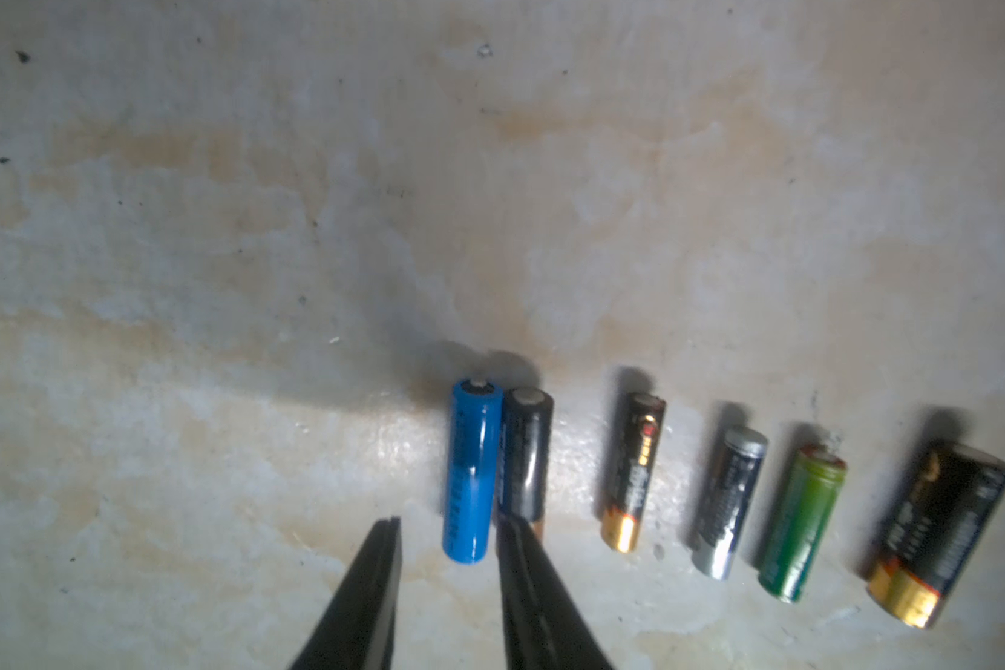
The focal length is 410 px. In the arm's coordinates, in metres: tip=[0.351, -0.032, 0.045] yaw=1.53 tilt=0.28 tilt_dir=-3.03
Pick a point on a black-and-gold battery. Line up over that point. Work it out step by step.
Black-and-gold battery: pixel (529, 406)
Going straight down, the gripper lands at: (463, 492)
Offset right in the picture ≈ 0.017 m
Offset up in the picture ≈ 0.023 m
Picture right, in the arm's axes = (cos(yaw), sin(yaw)) = (cos(1.53), sin(1.53)) = (0.041, 0.999)
Picture up, in the arm's axes = (-sin(yaw), cos(yaw)) = (-0.999, 0.041)
Move = offset right · picture right + offset up · picture up = 0.017 · (0.041, 0.999) + 0.023 · (-0.999, 0.041) = (-0.022, 0.018) m
New position = tip + move = (0.351, -0.032) + (-0.022, 0.018) = (0.329, -0.014) m
Length of the move = √((-0.022)² + 0.018²) = 0.028 m
Already lined up (within 0.02 m)? 0.028 ≥ 0.02, so no
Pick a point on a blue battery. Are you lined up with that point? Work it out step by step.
Blue battery: pixel (476, 414)
Going straight down, the gripper lands at: (463, 492)
Offset right in the picture ≈ 0.003 m
Offset up in the picture ≈ 0.022 m
Picture right, in the arm's axes = (cos(yaw), sin(yaw)) = (cos(1.53), sin(1.53)) = (0.041, 0.999)
Picture up, in the arm's axes = (-sin(yaw), cos(yaw)) = (-0.999, 0.041)
Move = offset right · picture right + offset up · picture up = 0.003 · (0.041, 0.999) + 0.022 · (-0.999, 0.041) = (-0.022, 0.004) m
New position = tip + move = (0.351, -0.032) + (-0.022, 0.004) = (0.329, -0.028) m
Length of the move = √((-0.022)² + 0.004²) = 0.022 m
Lined up (within 0.02 m)? 0.022 ≥ 0.02, so no
